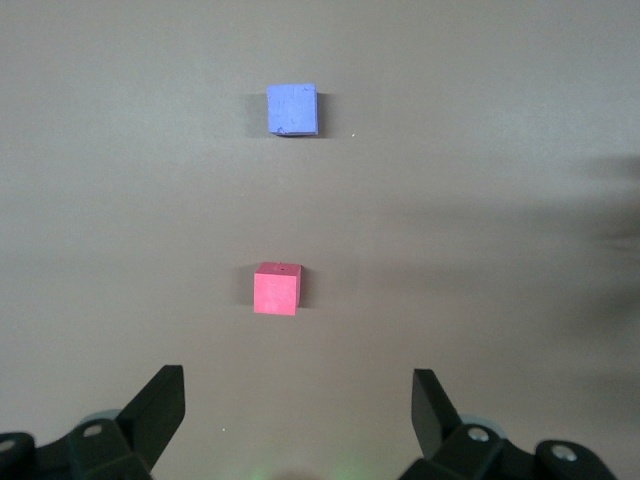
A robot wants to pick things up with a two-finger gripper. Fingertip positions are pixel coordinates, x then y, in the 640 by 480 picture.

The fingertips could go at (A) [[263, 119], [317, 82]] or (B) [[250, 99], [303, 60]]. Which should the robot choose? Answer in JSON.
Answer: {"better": "A", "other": "slips"}

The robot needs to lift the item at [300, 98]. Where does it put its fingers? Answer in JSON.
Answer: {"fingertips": [[264, 112], [325, 111]]}

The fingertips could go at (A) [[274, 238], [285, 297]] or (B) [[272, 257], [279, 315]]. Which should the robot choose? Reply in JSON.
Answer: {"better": "B", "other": "finger_hits_object"}

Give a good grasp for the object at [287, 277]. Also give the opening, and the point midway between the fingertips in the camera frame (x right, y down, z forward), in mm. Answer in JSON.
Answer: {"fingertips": [[251, 286], [305, 289]], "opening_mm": 79, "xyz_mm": [-66, 64, 574]}

